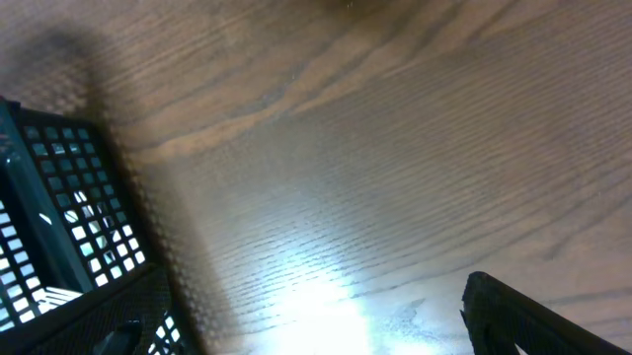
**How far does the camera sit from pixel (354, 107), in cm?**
25.1 centimetres

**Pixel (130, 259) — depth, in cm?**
25.2 centimetres

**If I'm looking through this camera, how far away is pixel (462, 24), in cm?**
23.3 centimetres

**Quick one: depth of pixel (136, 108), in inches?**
10.7 inches

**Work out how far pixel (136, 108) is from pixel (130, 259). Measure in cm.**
12.6 centimetres

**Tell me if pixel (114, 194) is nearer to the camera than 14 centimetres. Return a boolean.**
false

